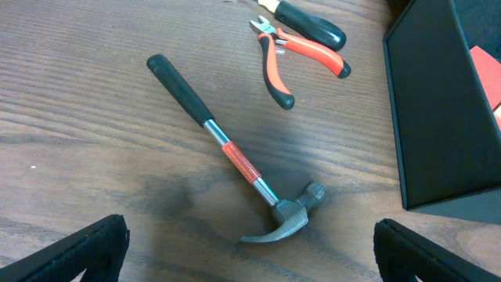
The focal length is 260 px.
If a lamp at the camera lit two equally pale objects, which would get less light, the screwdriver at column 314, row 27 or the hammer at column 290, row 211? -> The screwdriver.
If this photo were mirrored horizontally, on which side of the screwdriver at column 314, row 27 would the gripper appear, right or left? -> Right.
